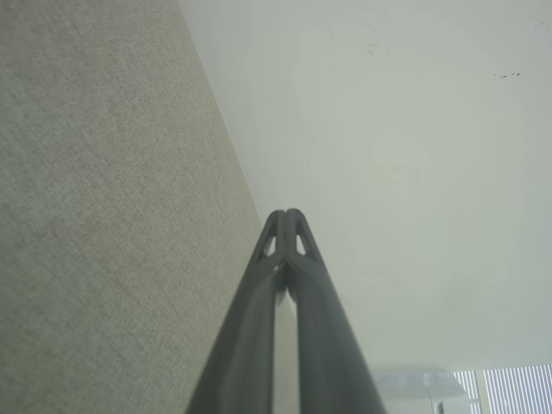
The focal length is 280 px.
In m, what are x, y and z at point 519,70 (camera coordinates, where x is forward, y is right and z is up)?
(0.462, 0.448, 0.252)

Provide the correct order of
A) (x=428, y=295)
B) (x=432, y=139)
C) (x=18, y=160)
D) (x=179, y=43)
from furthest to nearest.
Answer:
(x=428, y=295) → (x=432, y=139) → (x=179, y=43) → (x=18, y=160)

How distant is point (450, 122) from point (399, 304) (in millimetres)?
594

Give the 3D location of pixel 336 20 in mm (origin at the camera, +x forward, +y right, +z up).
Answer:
(470, 106, 326)

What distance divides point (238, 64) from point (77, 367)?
52.6 cm

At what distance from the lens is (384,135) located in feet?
1.883

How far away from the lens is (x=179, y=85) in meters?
0.282

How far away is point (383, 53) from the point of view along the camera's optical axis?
48.7 cm

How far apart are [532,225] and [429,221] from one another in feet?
0.844

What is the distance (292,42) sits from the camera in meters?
0.501

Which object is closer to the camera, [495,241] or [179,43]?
[179,43]

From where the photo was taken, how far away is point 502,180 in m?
0.588

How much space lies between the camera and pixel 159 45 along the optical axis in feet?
0.852

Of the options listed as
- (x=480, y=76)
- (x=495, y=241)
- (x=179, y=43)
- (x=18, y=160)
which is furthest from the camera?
(x=495, y=241)

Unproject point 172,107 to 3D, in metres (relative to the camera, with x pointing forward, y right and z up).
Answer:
(0.264, -0.094, 0.092)

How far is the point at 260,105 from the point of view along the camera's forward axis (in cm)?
57.7

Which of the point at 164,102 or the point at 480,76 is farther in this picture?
the point at 480,76

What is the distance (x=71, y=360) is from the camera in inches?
5.98

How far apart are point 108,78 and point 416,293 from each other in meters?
0.913

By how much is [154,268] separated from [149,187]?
2.36 inches

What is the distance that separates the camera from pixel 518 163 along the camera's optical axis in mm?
560

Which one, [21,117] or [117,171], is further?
[117,171]

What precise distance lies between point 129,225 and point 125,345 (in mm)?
75
